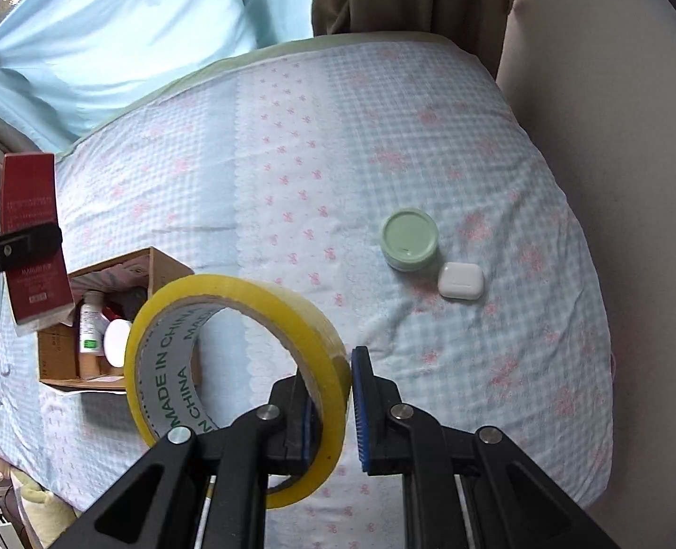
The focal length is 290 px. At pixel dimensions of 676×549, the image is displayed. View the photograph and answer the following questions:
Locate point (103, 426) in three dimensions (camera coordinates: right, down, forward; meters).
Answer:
(-0.406, 0.262, 0.322)

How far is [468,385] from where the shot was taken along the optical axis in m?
0.300

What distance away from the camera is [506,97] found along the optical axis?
0.591 meters

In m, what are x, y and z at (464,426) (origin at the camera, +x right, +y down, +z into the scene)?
(0.151, 0.179, 0.284)

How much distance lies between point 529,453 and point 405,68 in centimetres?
67.0

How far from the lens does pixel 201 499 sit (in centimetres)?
5.3

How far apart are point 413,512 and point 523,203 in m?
0.432

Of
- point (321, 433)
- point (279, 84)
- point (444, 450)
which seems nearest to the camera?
point (444, 450)

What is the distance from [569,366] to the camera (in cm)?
28.4

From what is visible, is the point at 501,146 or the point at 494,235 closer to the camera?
the point at 494,235

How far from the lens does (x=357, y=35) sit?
0.507 m

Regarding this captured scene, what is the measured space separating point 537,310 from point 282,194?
1.269 feet

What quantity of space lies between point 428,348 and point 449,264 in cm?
10.4

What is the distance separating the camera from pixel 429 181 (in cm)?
37.8

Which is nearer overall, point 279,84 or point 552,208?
point 552,208

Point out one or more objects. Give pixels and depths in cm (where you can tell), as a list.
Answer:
- green-lidded jar (409, 239): 32.3 cm
- beige wall (614, 101)
- light blue curtain (118, 45)
- white earbud case (461, 281): 32.4 cm
- yellow tape roll (236, 370): 34.2 cm

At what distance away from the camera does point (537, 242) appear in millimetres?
335

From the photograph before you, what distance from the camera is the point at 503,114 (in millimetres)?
410
